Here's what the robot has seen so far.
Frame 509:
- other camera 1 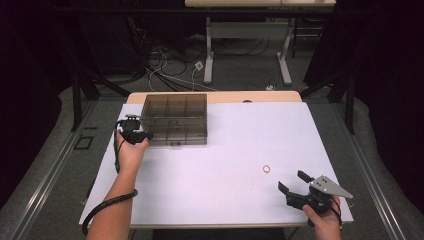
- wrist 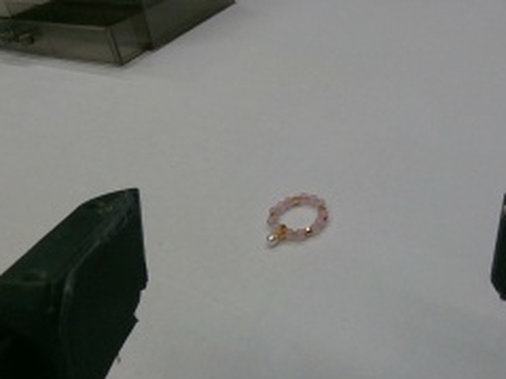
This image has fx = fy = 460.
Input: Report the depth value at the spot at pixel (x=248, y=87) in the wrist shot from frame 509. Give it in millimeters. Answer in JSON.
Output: {"estimate_mm": 313}
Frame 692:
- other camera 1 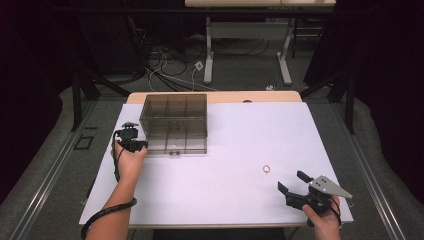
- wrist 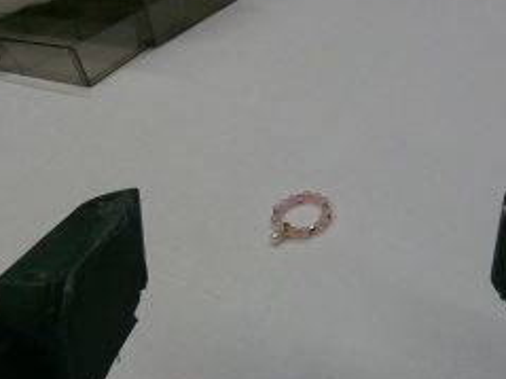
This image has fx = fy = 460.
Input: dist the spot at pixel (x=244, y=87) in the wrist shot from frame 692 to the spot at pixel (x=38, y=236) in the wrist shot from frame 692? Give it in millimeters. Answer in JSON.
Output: {"estimate_mm": 158}
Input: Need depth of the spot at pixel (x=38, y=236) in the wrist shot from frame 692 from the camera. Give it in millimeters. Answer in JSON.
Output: {"estimate_mm": 217}
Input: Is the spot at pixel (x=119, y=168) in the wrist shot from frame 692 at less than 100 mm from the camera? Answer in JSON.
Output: {"estimate": false}
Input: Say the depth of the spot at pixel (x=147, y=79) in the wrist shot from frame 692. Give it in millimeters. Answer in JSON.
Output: {"estimate_mm": 341}
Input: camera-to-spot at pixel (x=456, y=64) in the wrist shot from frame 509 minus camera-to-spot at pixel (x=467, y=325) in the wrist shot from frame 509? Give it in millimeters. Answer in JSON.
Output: {"estimate_mm": 150}
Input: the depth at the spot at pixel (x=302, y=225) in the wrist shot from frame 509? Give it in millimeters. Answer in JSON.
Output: {"estimate_mm": 201}
